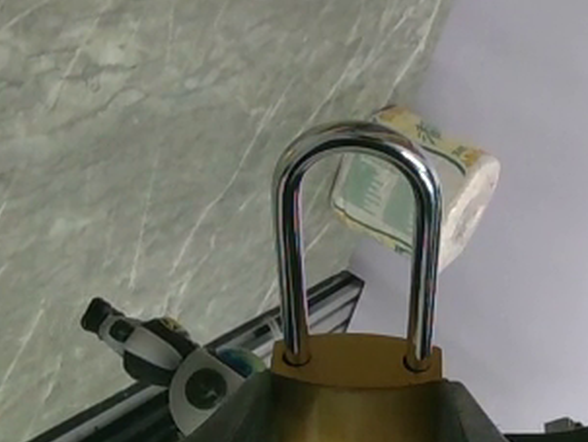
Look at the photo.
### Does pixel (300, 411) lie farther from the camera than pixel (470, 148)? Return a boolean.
False

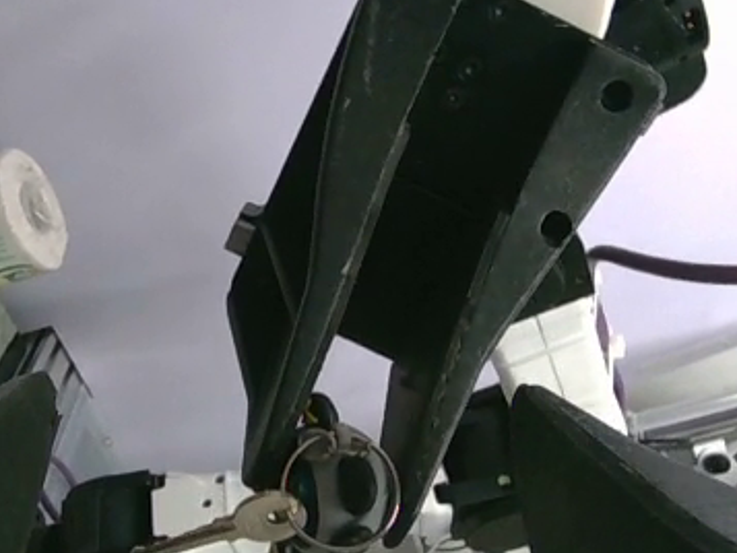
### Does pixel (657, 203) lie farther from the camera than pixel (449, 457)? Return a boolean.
True

